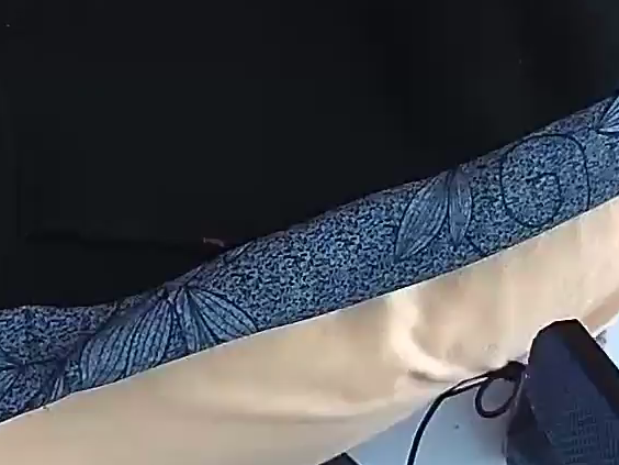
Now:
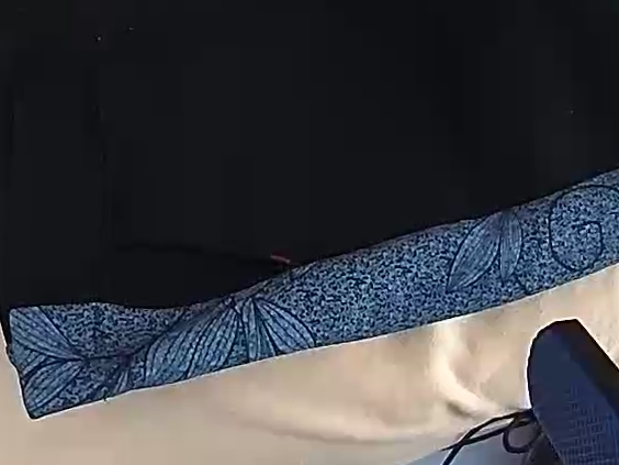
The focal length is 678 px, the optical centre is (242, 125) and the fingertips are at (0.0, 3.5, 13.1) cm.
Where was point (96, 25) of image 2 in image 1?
[0, 12]
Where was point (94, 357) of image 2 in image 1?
[29, 364]
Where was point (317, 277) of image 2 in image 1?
[252, 258]
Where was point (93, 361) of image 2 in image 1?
[28, 367]
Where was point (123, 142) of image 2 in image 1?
[37, 133]
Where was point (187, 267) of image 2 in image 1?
[113, 260]
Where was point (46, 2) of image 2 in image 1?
out of view
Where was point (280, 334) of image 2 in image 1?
[218, 322]
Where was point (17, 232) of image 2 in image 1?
out of view
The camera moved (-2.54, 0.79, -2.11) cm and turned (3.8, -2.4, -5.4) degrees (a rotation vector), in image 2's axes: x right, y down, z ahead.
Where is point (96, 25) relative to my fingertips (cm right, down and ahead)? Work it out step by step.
In image 1: (0, 12)
Lens distortion: too large to triangulate
Depth by eye ≈ 35.3 cm
Right of the camera ≈ -7.8 cm
Down from the camera ≈ -5.3 cm
Offset = (right, down, depth) - fingertips = (-7.8, -5.3, 35.3) - (0.0, 3.5, 13.1) = (-7.8, -8.8, 22.2) cm
Between the fingers? no
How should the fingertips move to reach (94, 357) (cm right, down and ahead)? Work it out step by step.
In image 1: (29, 364)
Lens distortion: too large to triangulate
Depth by eye ≈ 28.7 cm
Right of the camera ≈ -6.6 cm
Down from the camera ≈ 10.4 cm
Offset = (right, down, depth) - fingertips = (-6.6, 10.4, 28.7) - (0.0, 3.5, 13.1) = (-6.6, 6.9, 15.6) cm
Between the fingers? no
